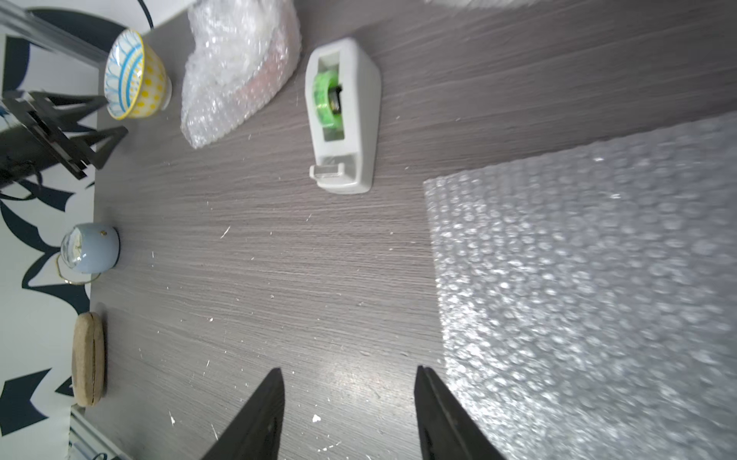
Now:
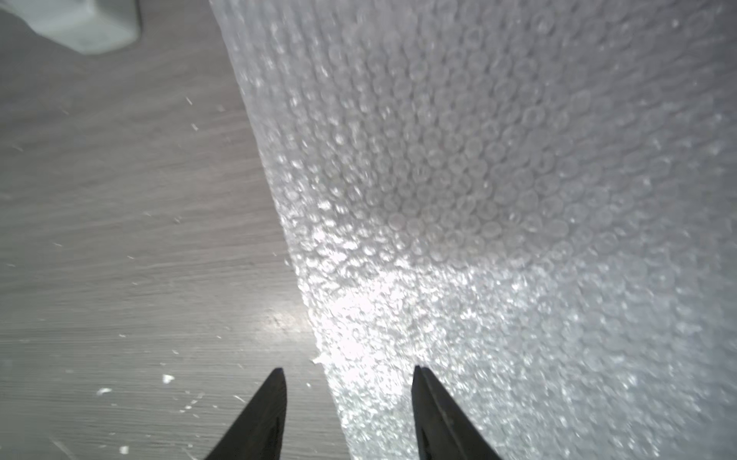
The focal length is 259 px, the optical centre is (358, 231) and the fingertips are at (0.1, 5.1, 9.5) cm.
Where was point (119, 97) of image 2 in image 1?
[344, 220]
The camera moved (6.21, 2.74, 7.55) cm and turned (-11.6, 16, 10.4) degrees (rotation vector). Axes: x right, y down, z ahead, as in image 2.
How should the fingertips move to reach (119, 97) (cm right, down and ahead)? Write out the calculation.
In image 1: (344, 220)
Lens distortion: small
With the camera's turn undone = (344, 220) rotated by (11.6, -16, -10.4) degrees = (260, 174)
Disparity in x = 260 − 119 = 141 px
Pixels from centre = 260 − 358 = -98 px
Depth = (focal length × move right − pixels from centre × move ahead) / disparity = (259 × 6.21 − (-98) × 7.55) / 141 = (1608.39 − (-739.9)) / 141 = 2348.29 / 141 = 16.7 cm
Right of the camera ≈ -15.5 cm
Down from the camera ≈ -8.1 cm
Offset = (right, down, depth) − fingertips = (-15.5, -8.1, 16.7) − (0.1, 5.1, 9.5) = (-15.6, -13.2, 7.2) cm
Is that point where the fingertips would close? no
